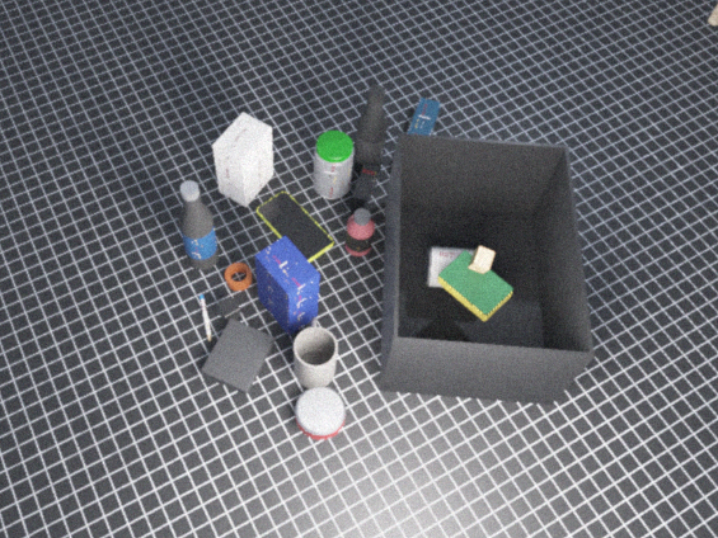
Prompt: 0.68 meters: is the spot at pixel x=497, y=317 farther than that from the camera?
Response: Yes.

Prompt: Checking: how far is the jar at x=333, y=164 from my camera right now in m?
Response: 1.44 meters.

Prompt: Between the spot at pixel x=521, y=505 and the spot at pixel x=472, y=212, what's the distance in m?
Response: 0.56 meters.

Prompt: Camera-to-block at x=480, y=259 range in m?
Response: 1.33 meters.

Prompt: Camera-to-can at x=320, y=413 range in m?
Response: 1.29 meters.

